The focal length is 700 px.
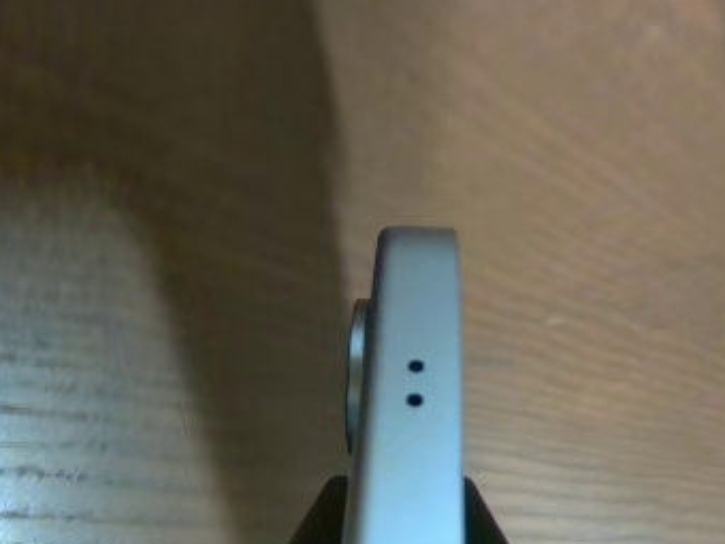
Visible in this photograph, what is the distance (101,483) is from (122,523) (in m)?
0.011

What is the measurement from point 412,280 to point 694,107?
0.133 m

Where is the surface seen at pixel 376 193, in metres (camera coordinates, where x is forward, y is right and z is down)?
(0.134, 0.003, -0.015)

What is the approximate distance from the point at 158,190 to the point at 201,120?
1.3 cm

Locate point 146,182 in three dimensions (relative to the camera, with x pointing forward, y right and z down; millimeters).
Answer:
(109, -33, -14)

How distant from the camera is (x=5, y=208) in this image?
10.0 centimetres

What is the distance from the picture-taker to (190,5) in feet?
0.338

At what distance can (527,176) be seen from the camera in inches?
6.11

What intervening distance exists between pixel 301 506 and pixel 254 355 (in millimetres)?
43

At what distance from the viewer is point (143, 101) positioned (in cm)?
10.4

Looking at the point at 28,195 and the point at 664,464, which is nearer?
the point at 28,195

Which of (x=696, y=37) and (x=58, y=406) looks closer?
(x=58, y=406)

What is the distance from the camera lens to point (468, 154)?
0.143 m

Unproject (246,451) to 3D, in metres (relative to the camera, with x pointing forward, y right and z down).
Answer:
(0.140, -0.023, 0.036)

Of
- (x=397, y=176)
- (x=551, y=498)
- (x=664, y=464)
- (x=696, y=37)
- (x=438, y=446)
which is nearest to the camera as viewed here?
(x=438, y=446)

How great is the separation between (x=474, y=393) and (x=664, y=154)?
8.1cm

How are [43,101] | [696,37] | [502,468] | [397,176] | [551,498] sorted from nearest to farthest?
[43,101] < [397,176] < [696,37] < [502,468] < [551,498]

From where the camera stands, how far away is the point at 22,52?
0.094 m

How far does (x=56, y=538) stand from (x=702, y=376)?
0.212m

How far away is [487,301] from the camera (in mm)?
163

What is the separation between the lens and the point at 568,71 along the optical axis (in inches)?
5.91

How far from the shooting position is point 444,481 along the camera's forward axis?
68 millimetres
